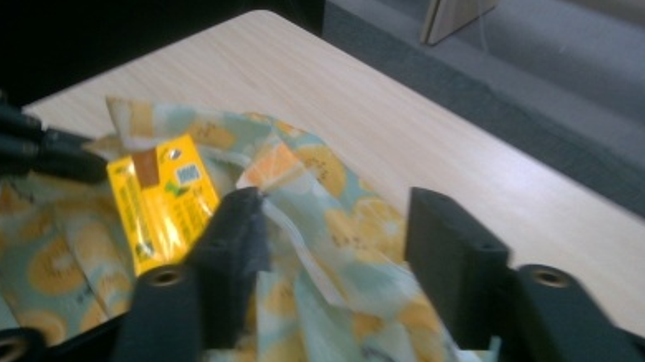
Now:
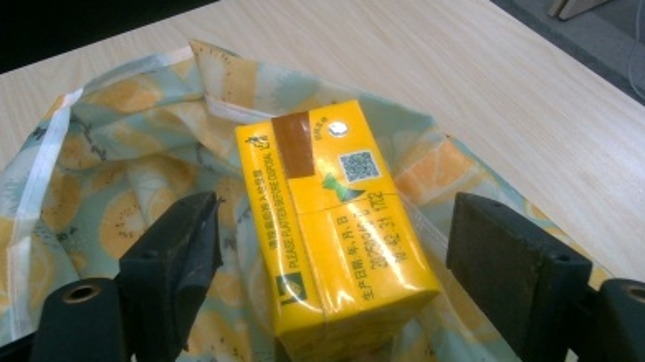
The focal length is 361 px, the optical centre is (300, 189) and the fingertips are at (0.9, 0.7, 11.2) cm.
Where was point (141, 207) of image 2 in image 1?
[69, 247]
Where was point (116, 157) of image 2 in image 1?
[43, 198]
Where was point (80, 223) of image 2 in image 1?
[10, 270]
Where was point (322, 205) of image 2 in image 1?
[164, 201]
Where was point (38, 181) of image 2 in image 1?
out of view
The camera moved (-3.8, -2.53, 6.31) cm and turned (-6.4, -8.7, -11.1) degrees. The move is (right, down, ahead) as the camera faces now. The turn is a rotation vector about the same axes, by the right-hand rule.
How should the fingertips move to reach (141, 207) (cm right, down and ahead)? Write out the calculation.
Same point in image 1: (69, 247)
Lens distortion: small
Without the rotation = (69, 247) rotated by (6.4, 8.7, 11.1) degrees = (138, 167)
Parallax in y = 167 - 207 = -40 px
Pixels from centre = 167 - 189 = -22 px
Depth = (focal length · move down - pixels from centre · move ahead) / parallax = (361 · (-2.53) - (-22) · 6.31) / (-40) = (-913.33 - (-138.82)) / (-40) = -774.51 / (-40) = 19.4 cm
Right of the camera = (x - centre x) · depth / focal length = (141 - 300) · 19.4 / 361 = -8.5 cm
Down from the camera = (y - centre y) · depth / focal length = (207 - 189) · 19.4 / 361 = 1.0 cm
From the fingertips = (right, down, depth) - fingertips = (-8.5, 1.0, 19.4) - (0.9, 0.7, 11.2) = (-9.4, 0.3, 8.2) cm
Between the fingers? no
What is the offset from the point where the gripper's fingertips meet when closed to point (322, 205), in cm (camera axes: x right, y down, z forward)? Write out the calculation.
Same point in image 1: (164, 201)
Lens distortion: small
Without the rotation = (164, 201) rotated by (6.4, 8.7, 11.1) degrees = (227, 141)
Parallax in x = 227 - 322 = -95 px
Pixels from centre = 227 - 300 = -73 px
Depth = (focal length · move right - pixels from centre · move ahead) / parallax = (361 · (-3.8) - (-73) · 6.31) / (-95) = (-1371.8 - (-460.63)) / (-95) = -911.17 / (-95) = 9.6 cm
Right of the camera = (x - centre x) · depth / focal length = (322 - 300) · 9.6 / 361 = 0.6 cm
Down from the camera = (y - centre y) · depth / focal length = (205 - 189) · 9.6 / 361 = 0.4 cm
From the fingertips = (right, down, depth) - fingertips = (0.6, 0.4, 9.6) - (0.9, 0.7, 11.2) = (-0.3, -0.3, -1.6) cm
Between the fingers? yes
